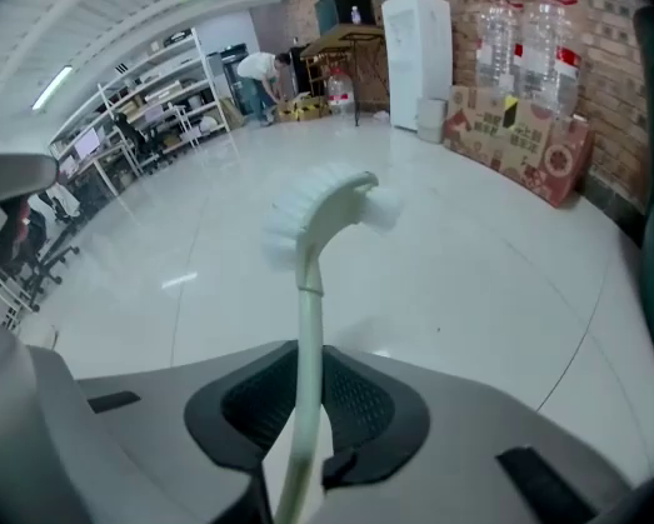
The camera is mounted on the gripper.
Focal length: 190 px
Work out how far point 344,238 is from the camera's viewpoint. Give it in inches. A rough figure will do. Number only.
18

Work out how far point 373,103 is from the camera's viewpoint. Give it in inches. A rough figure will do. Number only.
64

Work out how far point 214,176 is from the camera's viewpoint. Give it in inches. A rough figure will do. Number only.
40

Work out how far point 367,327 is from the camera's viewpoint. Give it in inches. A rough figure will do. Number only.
12

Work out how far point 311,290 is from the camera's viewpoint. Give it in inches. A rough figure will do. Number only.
4

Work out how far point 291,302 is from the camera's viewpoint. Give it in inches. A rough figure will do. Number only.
14

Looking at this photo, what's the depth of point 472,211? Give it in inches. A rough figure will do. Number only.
18

